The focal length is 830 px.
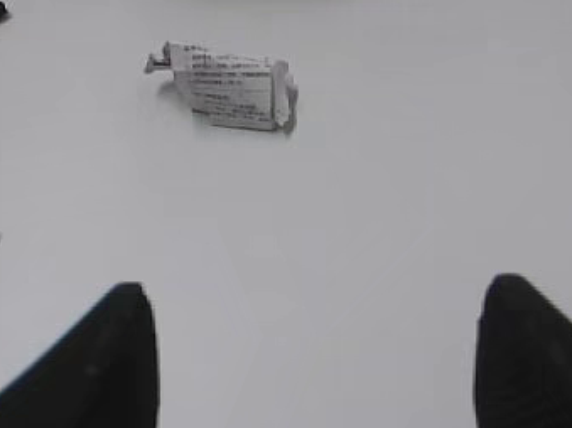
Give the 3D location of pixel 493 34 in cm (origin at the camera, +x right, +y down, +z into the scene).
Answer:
(12.4, -10.7, 48.3)

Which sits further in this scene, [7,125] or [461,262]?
[7,125]

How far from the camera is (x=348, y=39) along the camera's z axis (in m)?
0.48

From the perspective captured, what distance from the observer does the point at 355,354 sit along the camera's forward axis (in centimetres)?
37.1

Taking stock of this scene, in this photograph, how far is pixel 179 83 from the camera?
433 millimetres

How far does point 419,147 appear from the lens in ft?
1.43

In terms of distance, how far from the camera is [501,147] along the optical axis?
435 millimetres

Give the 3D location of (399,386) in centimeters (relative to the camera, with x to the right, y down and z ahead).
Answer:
(4.9, 7.5, 36.1)

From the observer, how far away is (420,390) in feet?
1.18

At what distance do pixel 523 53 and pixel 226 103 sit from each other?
178 millimetres

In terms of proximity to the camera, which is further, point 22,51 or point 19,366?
point 22,51

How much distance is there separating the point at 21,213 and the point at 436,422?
224mm

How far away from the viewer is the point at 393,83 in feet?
1.52

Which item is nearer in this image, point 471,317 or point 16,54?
point 471,317

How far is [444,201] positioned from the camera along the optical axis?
1.366ft

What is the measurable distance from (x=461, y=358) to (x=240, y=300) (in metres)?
0.10

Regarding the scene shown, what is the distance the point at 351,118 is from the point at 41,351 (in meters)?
0.20

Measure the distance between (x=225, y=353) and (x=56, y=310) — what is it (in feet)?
0.27

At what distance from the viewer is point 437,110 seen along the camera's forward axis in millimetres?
451

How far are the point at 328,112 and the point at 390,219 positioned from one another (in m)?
0.08

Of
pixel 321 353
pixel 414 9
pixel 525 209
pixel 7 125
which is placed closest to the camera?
pixel 321 353

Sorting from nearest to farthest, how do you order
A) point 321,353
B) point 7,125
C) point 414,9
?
point 321,353 < point 7,125 < point 414,9

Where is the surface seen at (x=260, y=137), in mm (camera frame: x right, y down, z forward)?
(-14, -41, 444)
